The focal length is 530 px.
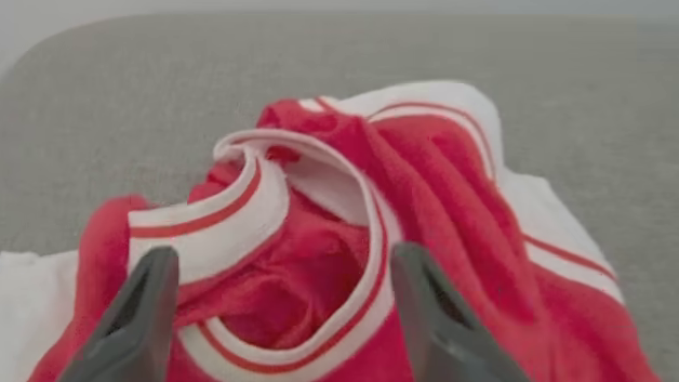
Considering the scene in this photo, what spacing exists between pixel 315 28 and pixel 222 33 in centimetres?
6.8

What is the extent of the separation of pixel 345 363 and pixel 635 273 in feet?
0.529

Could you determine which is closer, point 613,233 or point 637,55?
point 613,233

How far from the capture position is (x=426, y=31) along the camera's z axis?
0.385 m

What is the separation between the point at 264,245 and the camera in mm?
173

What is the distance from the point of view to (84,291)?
16.0 cm

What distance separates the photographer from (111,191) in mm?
274

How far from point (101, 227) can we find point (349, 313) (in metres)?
0.089

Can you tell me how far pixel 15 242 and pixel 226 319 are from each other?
0.511 ft

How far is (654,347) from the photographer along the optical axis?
0.744 feet

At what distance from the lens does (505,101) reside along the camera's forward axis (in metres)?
0.332

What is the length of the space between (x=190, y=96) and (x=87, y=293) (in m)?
0.194

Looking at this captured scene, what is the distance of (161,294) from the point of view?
0.091 metres

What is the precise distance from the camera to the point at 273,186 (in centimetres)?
18.1

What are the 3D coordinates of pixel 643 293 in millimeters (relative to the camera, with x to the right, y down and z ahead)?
(131, 45, 244)

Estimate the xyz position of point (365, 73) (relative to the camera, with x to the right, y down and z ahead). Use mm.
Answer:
(16, -76, 348)

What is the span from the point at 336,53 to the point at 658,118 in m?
0.199

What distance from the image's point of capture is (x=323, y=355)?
0.509 ft

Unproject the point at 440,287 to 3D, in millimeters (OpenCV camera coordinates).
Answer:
(17, 16, 93)
